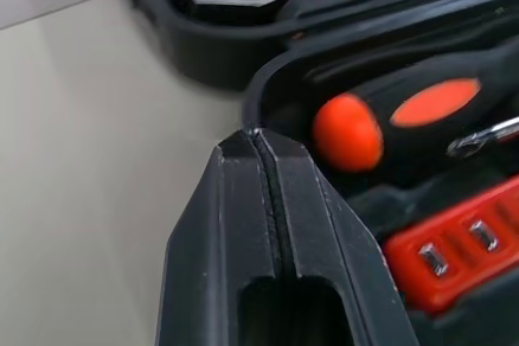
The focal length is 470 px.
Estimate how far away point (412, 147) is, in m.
0.126
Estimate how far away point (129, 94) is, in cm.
16.8
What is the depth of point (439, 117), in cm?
12.9
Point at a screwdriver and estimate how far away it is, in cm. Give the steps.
Pixel: (409, 111)
Edge pixels: (422, 62), (452, 140)
Apparent size = √((452 - 422)² + (140 - 62)²) = 84 px
Real size ≈ 2.4 cm
Depth = focal length × real size / apparent size = 470 × 2.4 / 84 = 13.4 cm
